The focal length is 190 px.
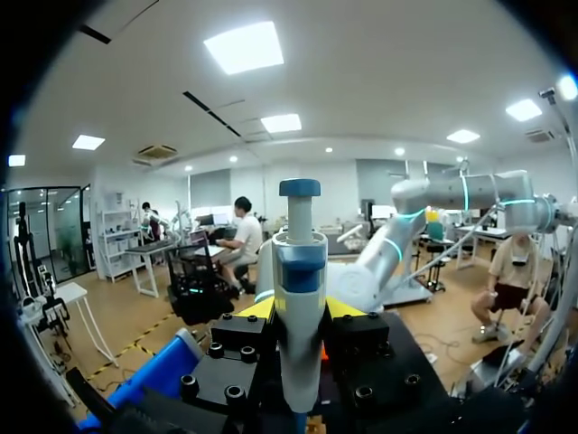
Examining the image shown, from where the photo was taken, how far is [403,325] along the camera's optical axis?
576 millimetres

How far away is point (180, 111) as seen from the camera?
1.89 meters

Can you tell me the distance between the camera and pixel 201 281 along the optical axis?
5.187 feet

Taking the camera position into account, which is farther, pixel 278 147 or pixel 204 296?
pixel 278 147

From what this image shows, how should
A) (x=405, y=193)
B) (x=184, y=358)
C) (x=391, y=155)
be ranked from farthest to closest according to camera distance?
(x=391, y=155)
(x=405, y=193)
(x=184, y=358)

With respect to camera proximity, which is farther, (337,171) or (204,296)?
(337,171)

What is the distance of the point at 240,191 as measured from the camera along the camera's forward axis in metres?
5.46

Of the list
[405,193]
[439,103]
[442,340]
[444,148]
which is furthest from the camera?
[444,148]

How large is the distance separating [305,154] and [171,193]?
4.26m

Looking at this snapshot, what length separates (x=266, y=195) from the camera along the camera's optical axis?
5320 millimetres

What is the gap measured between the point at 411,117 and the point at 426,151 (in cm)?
195.9

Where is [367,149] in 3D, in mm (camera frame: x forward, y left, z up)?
(4160, -1671, 1829)

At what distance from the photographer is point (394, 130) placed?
3086 millimetres

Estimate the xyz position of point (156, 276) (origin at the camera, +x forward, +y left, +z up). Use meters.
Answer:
(3.104, 2.935, -1.053)

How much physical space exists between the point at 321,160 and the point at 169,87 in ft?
14.25

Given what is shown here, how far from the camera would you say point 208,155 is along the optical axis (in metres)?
3.77

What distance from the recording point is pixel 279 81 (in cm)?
170.6

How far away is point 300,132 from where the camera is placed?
3397 mm

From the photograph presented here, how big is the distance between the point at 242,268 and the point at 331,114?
2.59 meters

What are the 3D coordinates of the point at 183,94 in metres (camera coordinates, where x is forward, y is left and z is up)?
(1.530, 1.313, 1.512)

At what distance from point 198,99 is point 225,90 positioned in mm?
375

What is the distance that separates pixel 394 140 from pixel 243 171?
417.5cm

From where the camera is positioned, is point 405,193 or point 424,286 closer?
point 405,193
